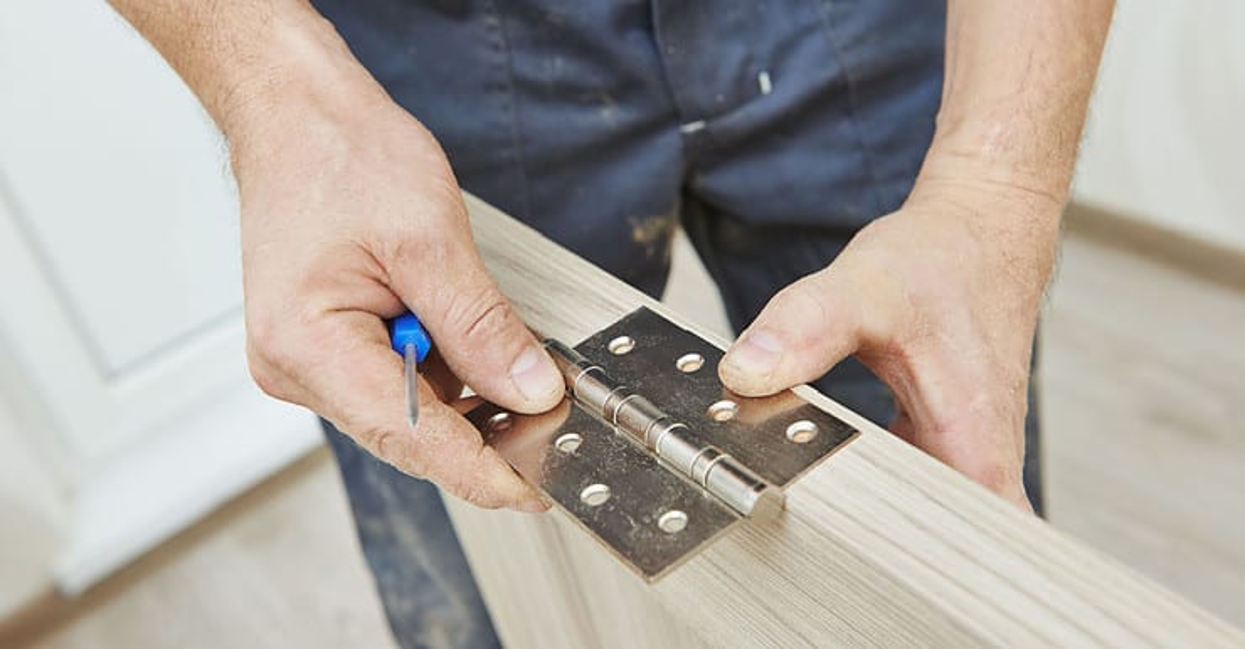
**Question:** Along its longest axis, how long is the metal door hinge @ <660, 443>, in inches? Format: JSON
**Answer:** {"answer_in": 4.7}

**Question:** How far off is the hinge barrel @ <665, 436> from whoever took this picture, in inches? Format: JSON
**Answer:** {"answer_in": 20.6}

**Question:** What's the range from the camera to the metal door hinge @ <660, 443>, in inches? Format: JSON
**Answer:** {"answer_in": 20.6}

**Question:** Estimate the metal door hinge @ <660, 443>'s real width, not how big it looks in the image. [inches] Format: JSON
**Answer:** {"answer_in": 3.2}

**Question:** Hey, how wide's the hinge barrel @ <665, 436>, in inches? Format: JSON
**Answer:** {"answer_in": 0.5}

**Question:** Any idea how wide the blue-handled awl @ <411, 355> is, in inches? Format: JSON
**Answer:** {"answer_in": 0.5}

